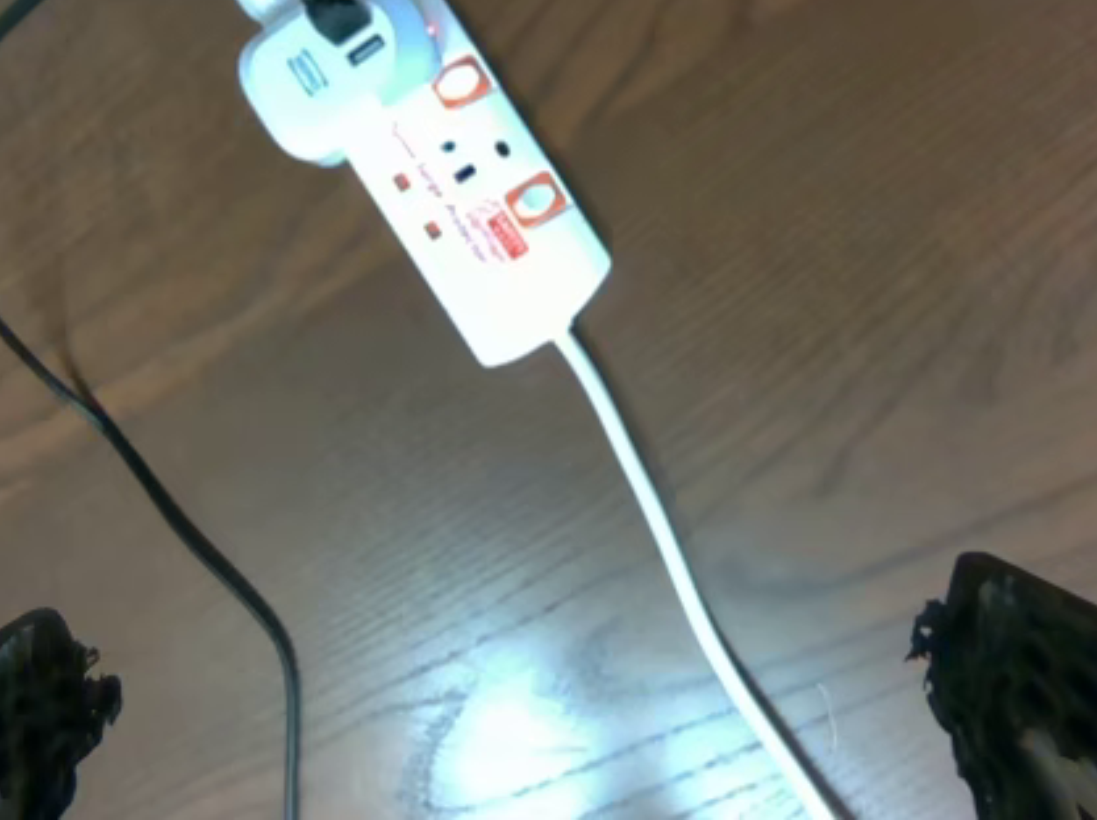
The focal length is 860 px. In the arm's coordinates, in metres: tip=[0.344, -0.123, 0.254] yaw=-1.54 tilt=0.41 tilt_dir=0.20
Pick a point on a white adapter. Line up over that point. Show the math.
White adapter: at (385, 101)
Going straight down, the gripper lands at: (528, 412)
Gap right in the image ≈ -0.050 m
Gap up in the image ≈ 0.116 m
Image right, in the arm's axes = (cos(yaw), sin(yaw)) = (cos(-1.54), sin(-1.54)) = (0.031, -1.000)
Image up, in the arm's axes = (-sin(yaw), cos(yaw)) = (1.000, 0.031)
Move = gap right · image right + gap up · image up = -0.050 · (0.031, -1.000) + 0.116 · (1.000, 0.031) = (0.114, 0.054) m
New position = tip + move = (0.344, -0.123) + (0.114, 0.054) = (0.458, -0.069) m
Distance to move = √(0.114² + 0.054²) = 0.126 m
Lined up already (within 0.02 m)? 0.126 ≥ 0.02, so no
